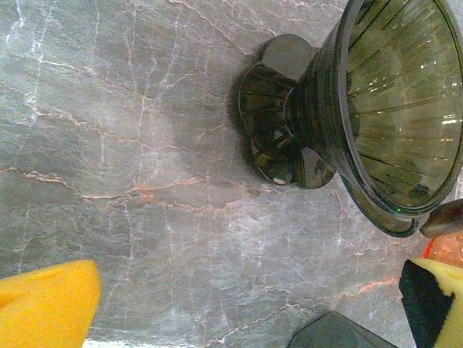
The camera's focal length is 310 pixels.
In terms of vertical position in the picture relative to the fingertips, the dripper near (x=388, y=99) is further up.
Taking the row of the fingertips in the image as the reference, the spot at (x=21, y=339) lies below it.
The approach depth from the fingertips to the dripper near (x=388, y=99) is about 10.6 cm.
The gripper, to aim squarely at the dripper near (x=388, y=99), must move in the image up.
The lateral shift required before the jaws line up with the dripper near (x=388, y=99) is 8.1 cm right.
